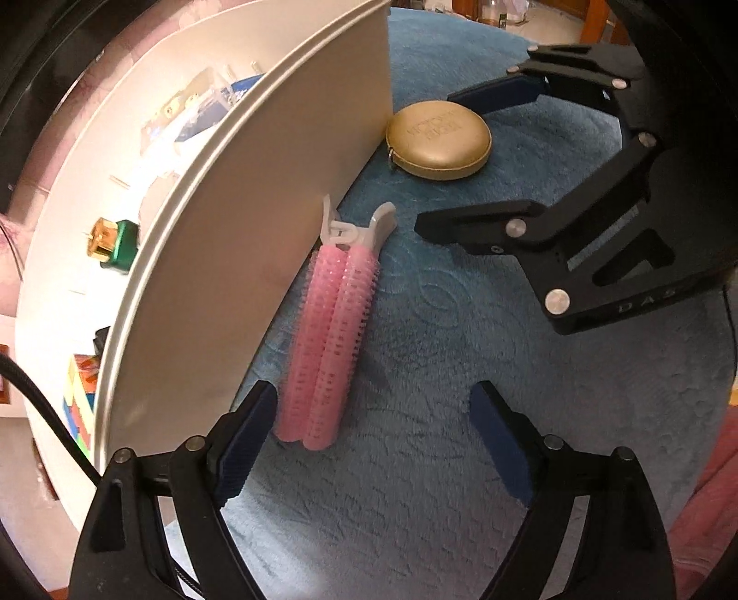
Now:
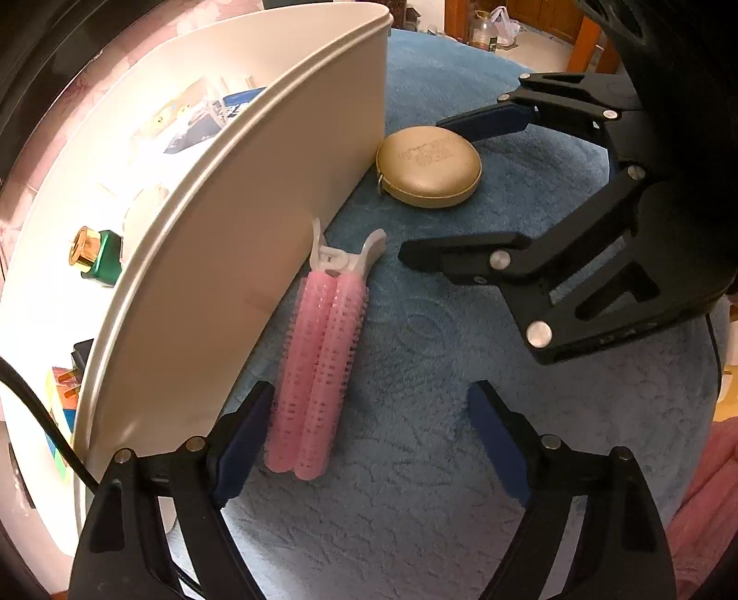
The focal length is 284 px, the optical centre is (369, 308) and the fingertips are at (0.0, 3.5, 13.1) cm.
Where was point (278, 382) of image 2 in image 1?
[291, 353]
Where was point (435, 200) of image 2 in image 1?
[445, 171]
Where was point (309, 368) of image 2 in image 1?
[318, 339]
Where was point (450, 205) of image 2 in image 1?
[461, 177]
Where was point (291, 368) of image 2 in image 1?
[301, 339]
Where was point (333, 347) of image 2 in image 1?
[342, 318]
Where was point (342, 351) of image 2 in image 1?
[351, 323]
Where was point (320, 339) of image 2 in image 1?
[330, 311]
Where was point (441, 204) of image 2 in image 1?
[452, 176]
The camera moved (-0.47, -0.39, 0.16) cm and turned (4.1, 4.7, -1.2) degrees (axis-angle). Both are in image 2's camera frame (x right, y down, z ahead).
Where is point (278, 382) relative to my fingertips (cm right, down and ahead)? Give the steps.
In image 1: (291, 353)
Lens distortion: too large to triangulate
Estimated depth ≈ 11.5 cm
Right of the camera ≈ -3.9 cm
Down from the camera ≈ 3.2 cm
From the fingertips = (right, down, depth) - fingertips = (-3.9, 3.2, 11.5) - (0.0, 3.5, 13.1) = (-3.9, -0.3, -1.6) cm
Between the fingers? maybe
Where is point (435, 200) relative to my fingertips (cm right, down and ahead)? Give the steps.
In image 1: (445, 171)
Lens distortion: too large to triangulate
Estimated depth ≈ 13.4 cm
Right of the camera ≈ 3.3 cm
Down from the camera ≈ -5.5 cm
From the fingertips = (right, down, depth) - fingertips = (3.3, -5.5, 13.4) - (0.0, 3.5, 13.1) = (3.3, -9.0, 0.3) cm
Between the fingers? no
